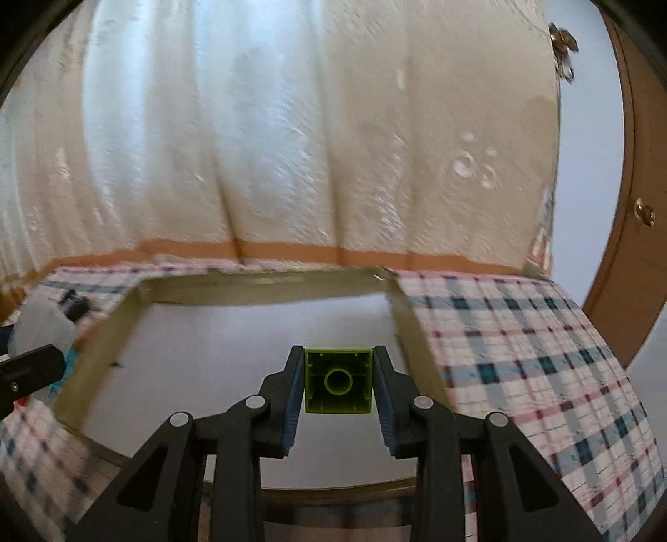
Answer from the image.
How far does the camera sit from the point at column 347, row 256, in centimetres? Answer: Close to 35.2 centimetres.
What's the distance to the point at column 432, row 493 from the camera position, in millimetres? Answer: About 41 millimetres.
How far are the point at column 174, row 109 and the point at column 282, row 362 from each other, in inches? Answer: It's about 13.0 inches.
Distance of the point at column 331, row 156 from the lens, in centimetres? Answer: Somewhere near 27.6 centimetres.
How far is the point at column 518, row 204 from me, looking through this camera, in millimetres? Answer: Roughly 272 millimetres from the viewpoint.
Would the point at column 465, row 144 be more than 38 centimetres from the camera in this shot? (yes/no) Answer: no
